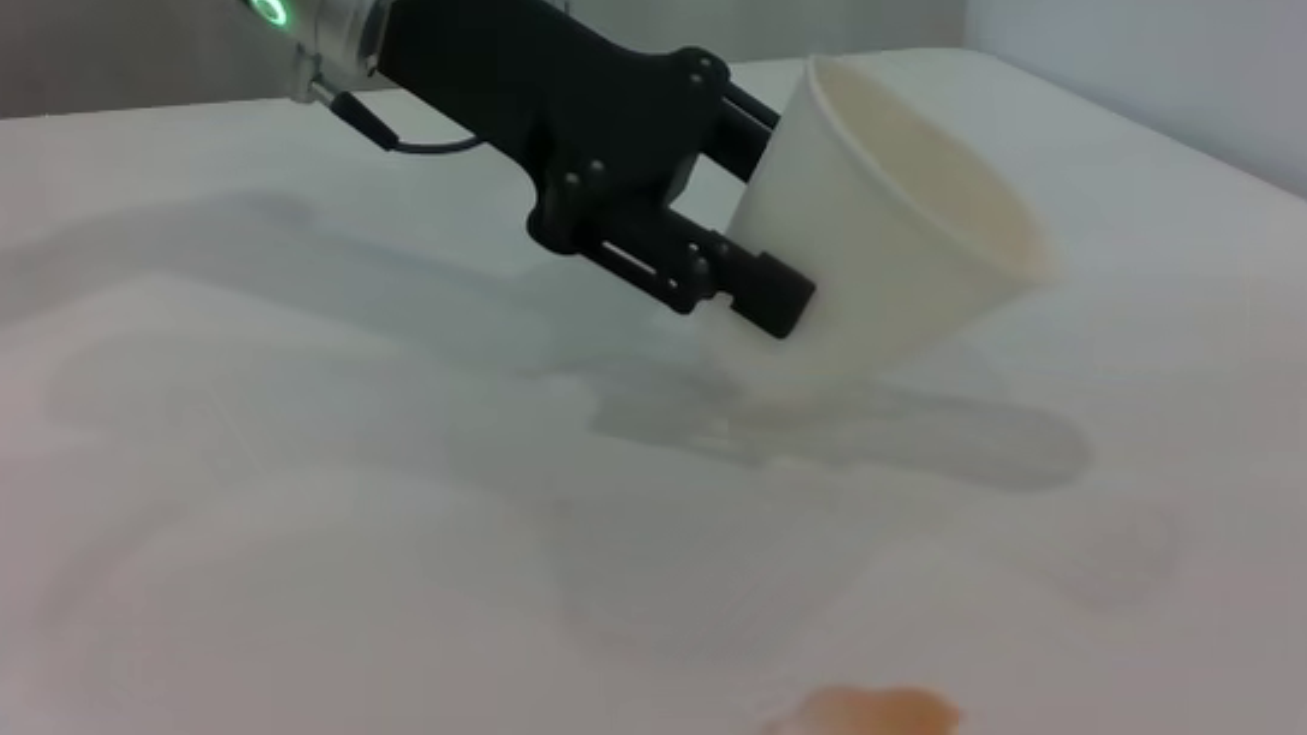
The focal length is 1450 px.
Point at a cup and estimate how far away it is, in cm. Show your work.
Location: (916, 241)
Endpoints: (781, 123), (910, 357)
Span in the image = √((910 − 781)² + (357 − 123)²) = 267 px
Real span ≈ 7.3 cm
Distance = focal length × real span ÷ span in the image = 1450 × 7.3 ÷ 267 = 39.6 cm
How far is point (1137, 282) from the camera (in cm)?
56.1
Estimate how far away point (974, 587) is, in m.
0.374
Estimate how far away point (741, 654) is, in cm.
34.6
